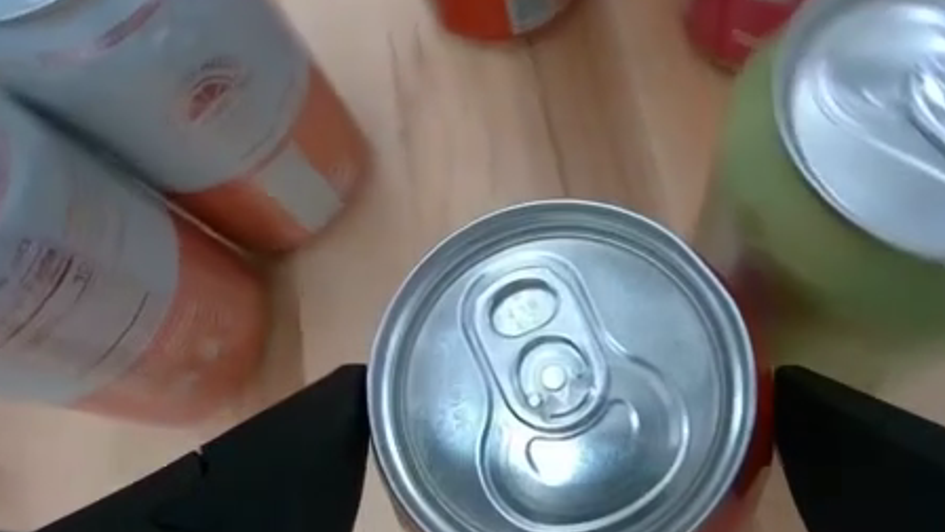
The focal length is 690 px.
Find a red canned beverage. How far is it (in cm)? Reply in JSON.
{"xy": [28, 286], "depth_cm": 15.8}
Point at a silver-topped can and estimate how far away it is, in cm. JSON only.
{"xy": [572, 387], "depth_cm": 9.3}
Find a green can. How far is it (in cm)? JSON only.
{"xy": [941, 176], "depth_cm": 9.4}
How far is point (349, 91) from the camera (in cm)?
26.8
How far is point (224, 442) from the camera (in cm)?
7.8
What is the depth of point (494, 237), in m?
0.103
